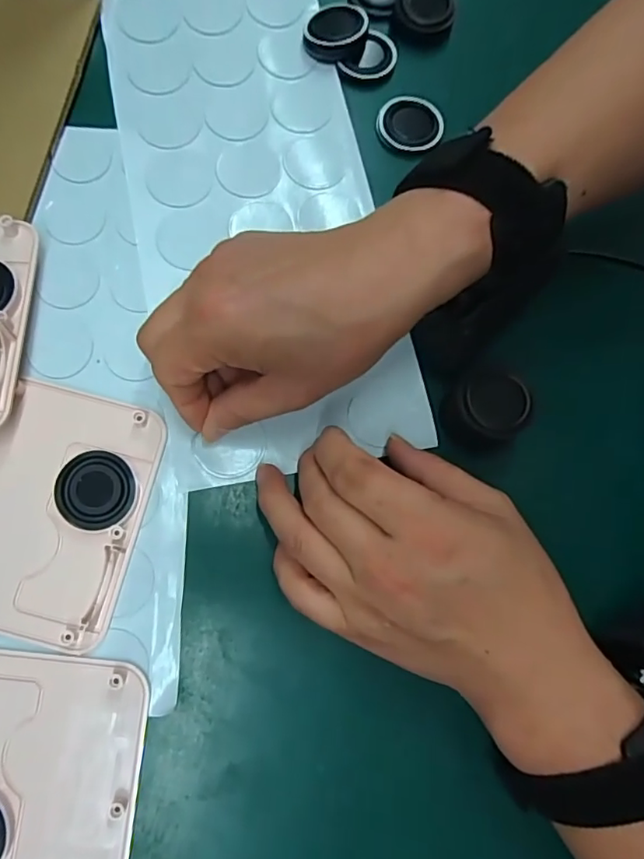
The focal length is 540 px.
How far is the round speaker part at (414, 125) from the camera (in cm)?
33.5
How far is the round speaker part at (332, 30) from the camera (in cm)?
34.3
